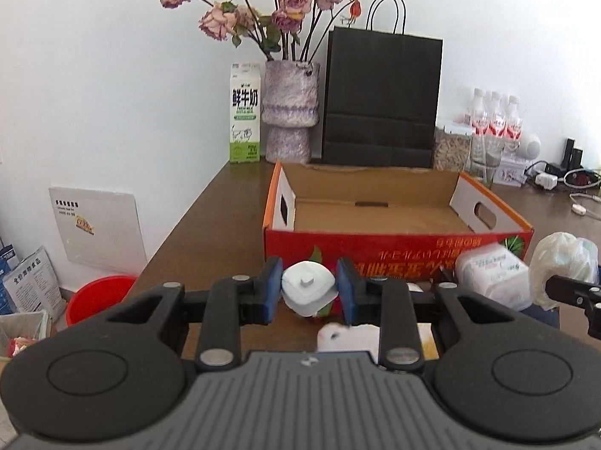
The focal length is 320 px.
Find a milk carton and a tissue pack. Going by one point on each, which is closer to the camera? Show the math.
Milk carton: at (245, 114), depth: about 71.7 cm
Tissue pack: at (494, 270), depth: about 27.7 cm
Depths: 27.7 < 71.7
Closer to the camera: tissue pack
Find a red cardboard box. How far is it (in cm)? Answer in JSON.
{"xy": [399, 208], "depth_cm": 54.8}
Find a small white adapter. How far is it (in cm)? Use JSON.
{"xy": [308, 287], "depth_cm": 14.0}
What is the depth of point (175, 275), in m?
0.34
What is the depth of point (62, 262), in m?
1.04
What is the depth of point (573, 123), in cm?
77.9
